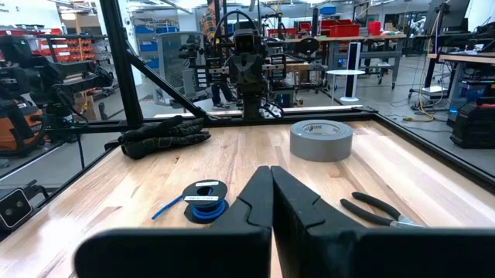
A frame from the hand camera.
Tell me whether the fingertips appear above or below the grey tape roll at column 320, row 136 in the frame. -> below
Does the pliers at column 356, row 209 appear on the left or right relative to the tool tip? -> right
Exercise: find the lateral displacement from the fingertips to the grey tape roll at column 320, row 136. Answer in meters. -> 0.140 m to the right
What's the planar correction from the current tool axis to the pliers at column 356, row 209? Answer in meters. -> 0.148 m to the right, then 0.168 m down
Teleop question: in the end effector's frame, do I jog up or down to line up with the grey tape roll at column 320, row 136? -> down
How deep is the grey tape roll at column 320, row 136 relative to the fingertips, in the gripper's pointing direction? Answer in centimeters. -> 38.6 cm
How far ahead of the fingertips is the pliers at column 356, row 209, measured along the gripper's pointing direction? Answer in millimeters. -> 206 mm
